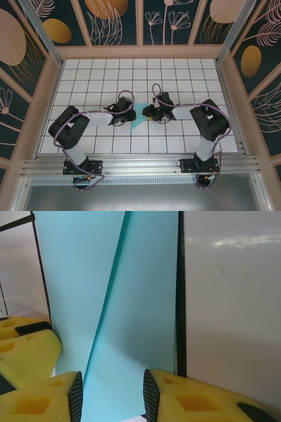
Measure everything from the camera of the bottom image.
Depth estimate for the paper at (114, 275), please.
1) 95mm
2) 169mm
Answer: 1
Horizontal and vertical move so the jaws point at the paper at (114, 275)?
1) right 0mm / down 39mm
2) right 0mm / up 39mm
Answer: 2
